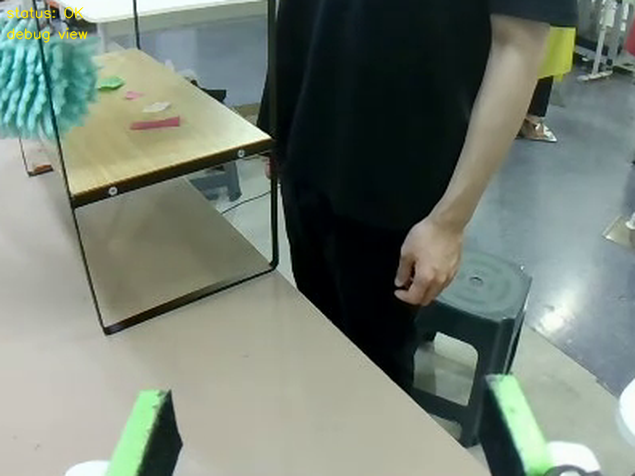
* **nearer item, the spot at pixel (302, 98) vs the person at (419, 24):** The person at (419, 24)
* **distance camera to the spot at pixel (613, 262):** 2116 millimeters
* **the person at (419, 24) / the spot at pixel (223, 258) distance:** 347 millimeters
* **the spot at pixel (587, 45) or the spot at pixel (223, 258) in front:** The spot at pixel (223, 258)
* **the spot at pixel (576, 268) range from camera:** 2073 millimeters
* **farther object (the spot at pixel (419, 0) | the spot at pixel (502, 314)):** The spot at pixel (502, 314)
